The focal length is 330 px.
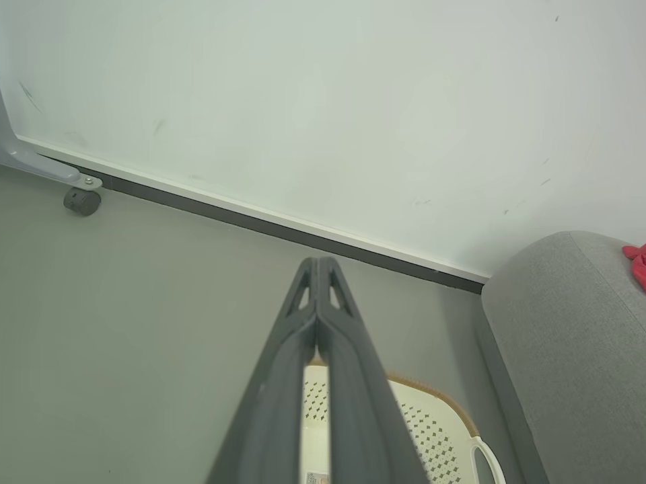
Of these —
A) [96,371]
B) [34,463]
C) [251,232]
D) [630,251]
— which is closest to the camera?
[34,463]

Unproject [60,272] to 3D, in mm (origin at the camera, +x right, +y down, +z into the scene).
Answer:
(-462, 53, 548)

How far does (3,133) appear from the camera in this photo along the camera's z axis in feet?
1.892

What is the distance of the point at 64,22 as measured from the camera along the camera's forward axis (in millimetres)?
533

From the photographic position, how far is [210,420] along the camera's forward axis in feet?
1.523

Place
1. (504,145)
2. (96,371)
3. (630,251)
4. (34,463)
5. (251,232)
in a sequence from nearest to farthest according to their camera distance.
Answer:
(34,463), (96,371), (630,251), (504,145), (251,232)

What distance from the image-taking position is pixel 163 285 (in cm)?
60.3

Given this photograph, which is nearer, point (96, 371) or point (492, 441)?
point (96, 371)

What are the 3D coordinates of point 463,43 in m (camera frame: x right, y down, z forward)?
(0.233, -0.329, 0.542)

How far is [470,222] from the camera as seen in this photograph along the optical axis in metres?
0.754

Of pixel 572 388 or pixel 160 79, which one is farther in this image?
pixel 160 79

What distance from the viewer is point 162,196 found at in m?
0.729

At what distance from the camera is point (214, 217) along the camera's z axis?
766 millimetres

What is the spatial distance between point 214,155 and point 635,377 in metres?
0.774

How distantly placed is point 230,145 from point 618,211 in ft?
2.829

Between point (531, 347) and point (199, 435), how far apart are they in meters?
0.554

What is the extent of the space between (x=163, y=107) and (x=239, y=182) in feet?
0.661

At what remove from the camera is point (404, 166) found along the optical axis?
2.220 ft

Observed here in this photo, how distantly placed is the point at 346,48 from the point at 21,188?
0.708 m

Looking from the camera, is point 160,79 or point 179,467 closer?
point 179,467

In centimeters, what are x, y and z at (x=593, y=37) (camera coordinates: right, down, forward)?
(44.3, -33.7, 52.5)

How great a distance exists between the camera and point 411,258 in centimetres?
81.1

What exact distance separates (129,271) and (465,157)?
691mm
